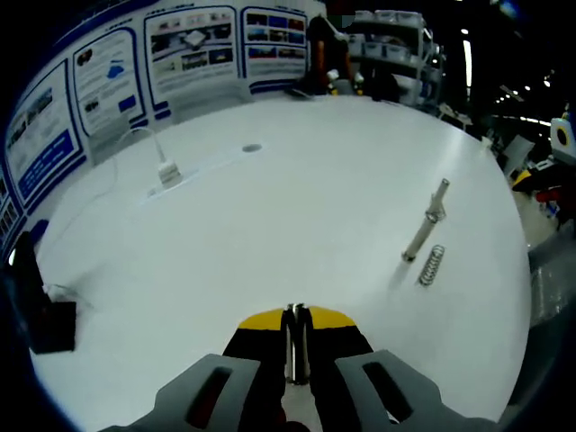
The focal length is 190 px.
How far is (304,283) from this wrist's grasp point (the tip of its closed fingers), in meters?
0.04

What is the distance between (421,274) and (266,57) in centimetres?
245.5

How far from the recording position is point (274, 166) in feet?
0.99

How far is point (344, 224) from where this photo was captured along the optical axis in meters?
0.21

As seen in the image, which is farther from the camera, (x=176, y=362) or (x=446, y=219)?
(x=446, y=219)

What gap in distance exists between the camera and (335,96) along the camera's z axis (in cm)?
106.7

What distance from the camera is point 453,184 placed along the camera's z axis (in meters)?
0.28

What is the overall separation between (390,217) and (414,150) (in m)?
0.31

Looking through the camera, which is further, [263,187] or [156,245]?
[263,187]

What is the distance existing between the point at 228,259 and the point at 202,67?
6.769 feet

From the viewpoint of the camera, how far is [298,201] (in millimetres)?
237

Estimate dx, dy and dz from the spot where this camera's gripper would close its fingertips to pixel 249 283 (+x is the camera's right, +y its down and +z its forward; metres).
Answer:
(-0.040, -0.003, 0.042)

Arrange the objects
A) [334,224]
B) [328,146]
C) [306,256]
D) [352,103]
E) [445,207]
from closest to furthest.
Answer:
[306,256], [334,224], [445,207], [328,146], [352,103]

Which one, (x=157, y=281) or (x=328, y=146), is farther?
(x=328, y=146)

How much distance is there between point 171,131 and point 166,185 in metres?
0.50

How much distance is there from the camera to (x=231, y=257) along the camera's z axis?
0.581ft

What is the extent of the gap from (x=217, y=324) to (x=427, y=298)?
188 mm

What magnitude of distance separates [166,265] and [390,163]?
1.286 feet

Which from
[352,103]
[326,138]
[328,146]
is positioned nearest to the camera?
[328,146]

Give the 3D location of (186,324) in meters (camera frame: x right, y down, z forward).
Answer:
(-0.088, 0.087, 0.126)

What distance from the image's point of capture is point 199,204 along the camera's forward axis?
0.779 ft

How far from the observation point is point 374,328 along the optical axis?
4.92 inches

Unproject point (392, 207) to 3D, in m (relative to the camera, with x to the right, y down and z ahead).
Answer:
(0.135, -0.017, 0.228)

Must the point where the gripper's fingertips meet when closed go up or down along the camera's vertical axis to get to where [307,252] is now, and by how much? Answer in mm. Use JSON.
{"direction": "up", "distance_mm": 28}

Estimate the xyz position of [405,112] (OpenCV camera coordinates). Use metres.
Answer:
(0.705, -0.663, 0.884)

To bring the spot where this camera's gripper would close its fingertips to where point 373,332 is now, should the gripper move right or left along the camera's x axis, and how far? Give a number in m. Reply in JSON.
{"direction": "right", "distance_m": 0.062}

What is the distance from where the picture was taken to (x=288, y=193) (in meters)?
0.25
